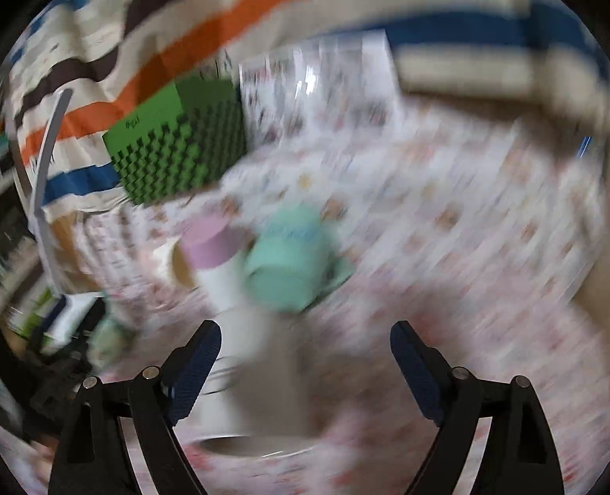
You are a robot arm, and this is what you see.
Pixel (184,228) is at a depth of 0.34 metres.
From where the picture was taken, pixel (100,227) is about 0.41 metres away.
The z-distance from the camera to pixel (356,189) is 0.25 metres.
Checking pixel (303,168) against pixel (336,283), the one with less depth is pixel (303,168).
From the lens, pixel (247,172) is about 0.27 metres away.
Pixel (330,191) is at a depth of 0.26 metres.
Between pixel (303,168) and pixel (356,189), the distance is 0.06 metres.
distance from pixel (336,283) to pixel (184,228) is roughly 0.24 metres
